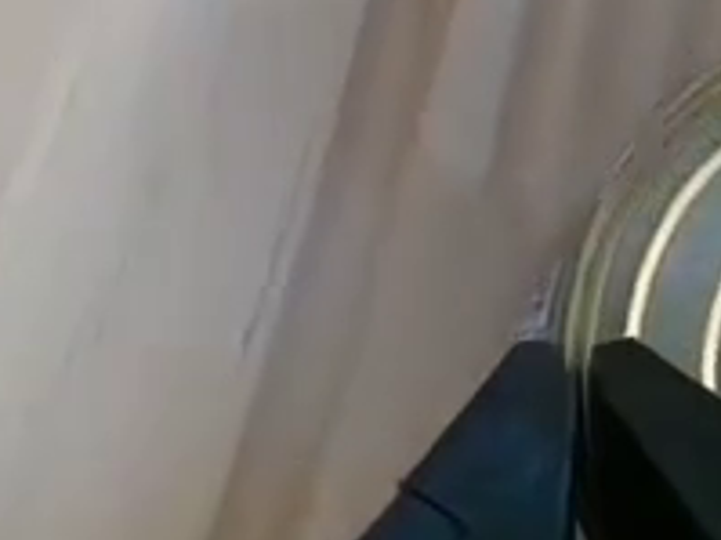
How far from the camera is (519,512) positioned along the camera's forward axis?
72 mm

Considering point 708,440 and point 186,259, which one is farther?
point 186,259

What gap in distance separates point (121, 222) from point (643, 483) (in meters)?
0.072

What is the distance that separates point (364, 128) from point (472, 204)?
0.62 inches

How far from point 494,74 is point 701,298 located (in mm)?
38

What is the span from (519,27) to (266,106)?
33mm

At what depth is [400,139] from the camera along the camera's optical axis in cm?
14.0

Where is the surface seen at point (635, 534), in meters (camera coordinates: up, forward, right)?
(-0.019, 0.085, 0.020)

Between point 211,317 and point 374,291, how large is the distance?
0.060 ft

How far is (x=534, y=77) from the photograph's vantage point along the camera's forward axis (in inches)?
5.64

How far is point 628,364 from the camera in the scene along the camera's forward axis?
0.319 feet

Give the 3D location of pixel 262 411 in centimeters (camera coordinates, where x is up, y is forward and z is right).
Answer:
(-1.5, 13.0, -1.0)

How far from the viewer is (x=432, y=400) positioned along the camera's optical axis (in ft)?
0.432

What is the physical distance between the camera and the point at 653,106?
14.4 centimetres

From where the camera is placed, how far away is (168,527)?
0.126m

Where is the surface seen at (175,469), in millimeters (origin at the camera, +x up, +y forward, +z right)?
(-21, 127, -19)

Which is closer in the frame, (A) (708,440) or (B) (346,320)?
(A) (708,440)

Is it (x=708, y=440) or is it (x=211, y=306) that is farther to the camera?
(x=211, y=306)

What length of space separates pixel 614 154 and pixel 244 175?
4.5cm

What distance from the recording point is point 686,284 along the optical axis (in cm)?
12.5

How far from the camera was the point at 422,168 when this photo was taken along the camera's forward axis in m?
0.139
